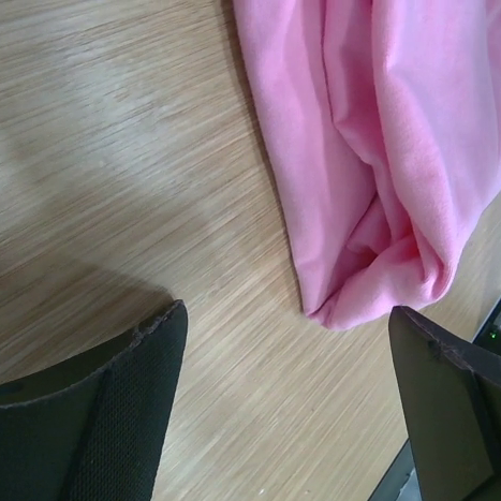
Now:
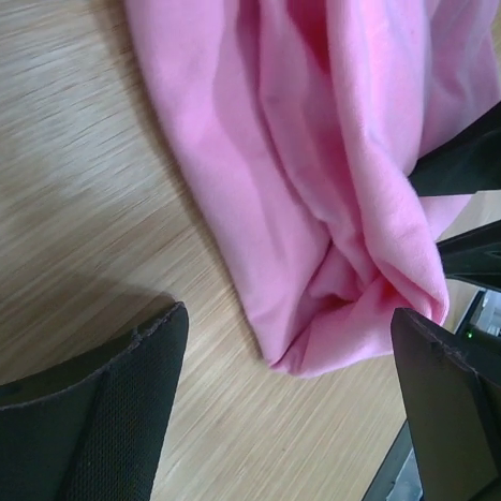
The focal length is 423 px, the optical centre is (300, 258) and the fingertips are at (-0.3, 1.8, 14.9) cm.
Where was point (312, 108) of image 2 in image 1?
[364, 57]
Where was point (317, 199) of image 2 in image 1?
[363, 141]
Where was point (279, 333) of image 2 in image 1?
[319, 282]
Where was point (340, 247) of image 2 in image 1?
[380, 195]
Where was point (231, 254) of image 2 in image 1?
[287, 197]
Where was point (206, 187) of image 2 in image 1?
[275, 125]
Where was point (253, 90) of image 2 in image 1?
[322, 41]
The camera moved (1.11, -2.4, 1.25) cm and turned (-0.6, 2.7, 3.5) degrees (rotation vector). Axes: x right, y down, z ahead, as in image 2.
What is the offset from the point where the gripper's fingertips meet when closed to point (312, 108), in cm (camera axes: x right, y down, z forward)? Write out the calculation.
Match in image 1: (364, 57)
Lens distortion: small
With the camera's turn undone = (364, 57) rotated by (0.6, -2.7, -3.5) degrees = (332, 50)
Disparity in y = 50 - 108 = -58 px
Pixels from centre = 50 - 258 = -208 px
Depth = (focal length · move down - pixels from centre · move ahead) / disparity = (423 · (-2.4) - (-208) · 1.25) / (-58) = (-1015.2 - (-260)) / (-58) = -755.2 / (-58) = 13.0 cm
Right of the camera = (x - centre x) · depth / focal length = (312 - 300) · 13.0 / 423 = 0.4 cm
Down from the camera = (y - centre y) · depth / focal length = (108 - 258) · 13.0 / 423 = -4.6 cm
Offset = (right, down, depth) - fingertips = (0.4, -4.6, 13.0) - (-0.3, 1.8, 14.9) = (0.7, -6.4, -1.9) cm
Between the fingers? no
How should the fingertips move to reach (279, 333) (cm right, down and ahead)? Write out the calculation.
Match in image 1: (319, 282)
Lens distortion: small
With the camera's turn undone = (319, 282) rotated by (0.6, -2.7, -3.5) degrees = (300, 277)
Disparity in y = 277 - 333 = -56 px
Pixels from centre = 277 - 258 = 19 px
Depth = (focal length · move down - pixels from centre · move ahead) / disparity = (423 · (-2.4) - 19 · 1.25) / (-56) = (-1015.2 - 23.75) / (-56) = -1038.95 / (-56) = 18.6 cm
Right of the camera = (x - centre x) · depth / focal length = (279 - 300) · 18.6 / 423 = -0.9 cm
Down from the camera = (y - centre y) · depth / focal length = (333 - 258) · 18.6 / 423 = 3.3 cm
Offset = (right, down, depth) - fingertips = (-0.9, 3.3, 18.6) - (-0.3, 1.8, 14.9) = (-0.6, 1.5, 3.7) cm
Between the fingers? no
